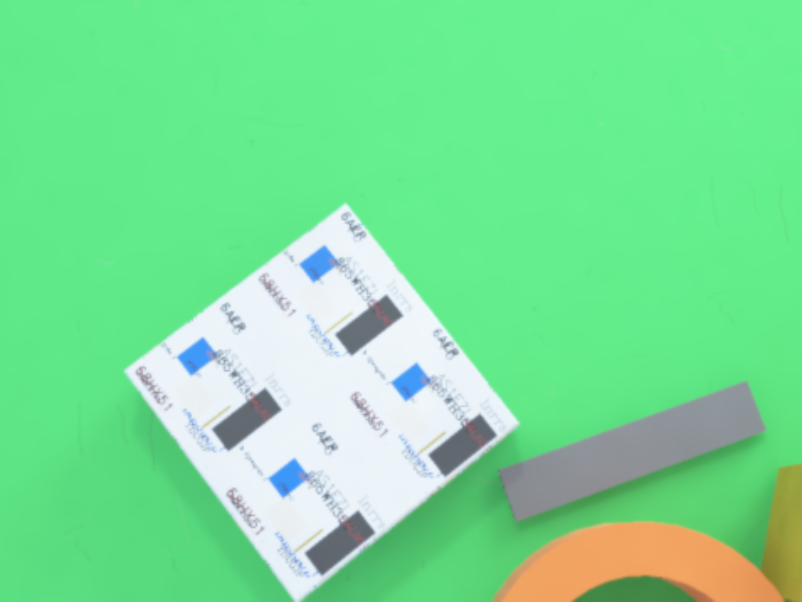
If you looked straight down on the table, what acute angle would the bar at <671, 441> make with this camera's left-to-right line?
19 deg

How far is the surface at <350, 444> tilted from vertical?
90 deg

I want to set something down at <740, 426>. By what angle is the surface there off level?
0 deg

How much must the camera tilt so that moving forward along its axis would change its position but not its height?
81 deg

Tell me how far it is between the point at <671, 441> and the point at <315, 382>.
13 centimeters

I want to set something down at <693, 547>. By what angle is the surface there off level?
0 deg

